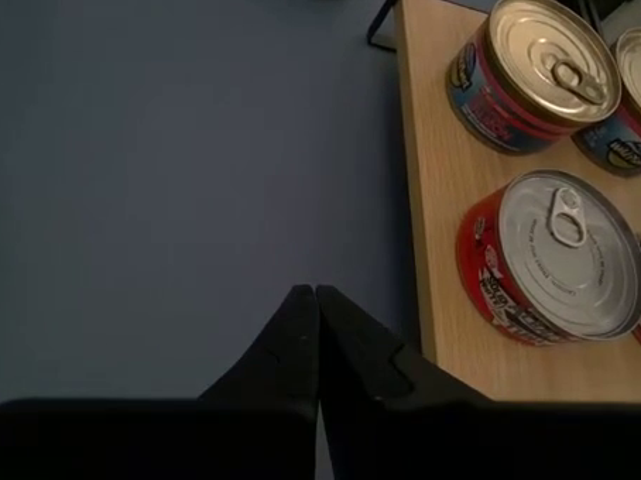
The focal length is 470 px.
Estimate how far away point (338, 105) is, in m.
0.31
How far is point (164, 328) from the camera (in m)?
0.23
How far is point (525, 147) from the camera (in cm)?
26.1
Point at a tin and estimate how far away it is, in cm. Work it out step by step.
Pixel: (548, 247)
Opposite edges: (459, 271), (638, 245)
Apparent span = √((638 - 459)² + (271 - 245)²) = 181 px
True span ≈ 9.0 cm
Depth = focal length × true span / apparent span = 470 × 9.0 / 181 = 23.4 cm
